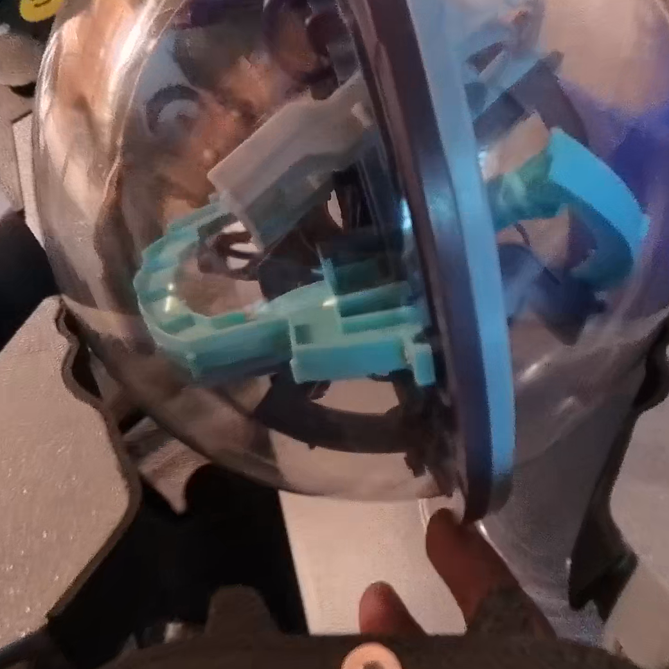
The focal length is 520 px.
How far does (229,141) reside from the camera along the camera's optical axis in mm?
82

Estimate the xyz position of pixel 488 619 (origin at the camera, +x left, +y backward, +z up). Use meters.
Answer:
(-0.018, -0.058, -0.032)

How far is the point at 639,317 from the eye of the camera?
90 mm

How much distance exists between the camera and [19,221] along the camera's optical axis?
39.4cm

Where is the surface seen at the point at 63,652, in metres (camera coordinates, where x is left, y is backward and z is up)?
(0.030, -0.061, -0.035)

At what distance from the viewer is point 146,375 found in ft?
0.335

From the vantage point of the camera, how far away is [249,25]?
0.261 ft

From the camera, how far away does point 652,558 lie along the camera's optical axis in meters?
0.063

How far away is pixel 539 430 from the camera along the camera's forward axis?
0.095m

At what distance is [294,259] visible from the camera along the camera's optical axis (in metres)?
0.082

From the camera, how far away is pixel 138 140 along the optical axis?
8.8 cm
